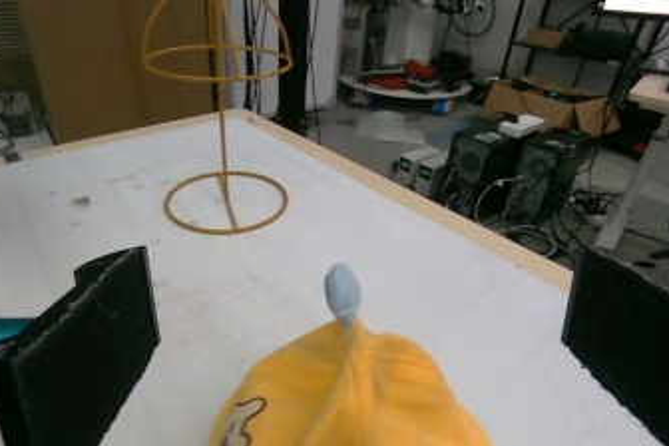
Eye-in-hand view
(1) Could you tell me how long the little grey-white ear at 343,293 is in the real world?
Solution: It's about 3.1 cm long.
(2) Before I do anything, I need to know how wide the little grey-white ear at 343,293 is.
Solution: roughly 1.9 cm
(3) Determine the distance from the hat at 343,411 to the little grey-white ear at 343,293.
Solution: Just about 6.9 cm.
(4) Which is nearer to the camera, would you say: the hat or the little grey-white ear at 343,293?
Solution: The hat.
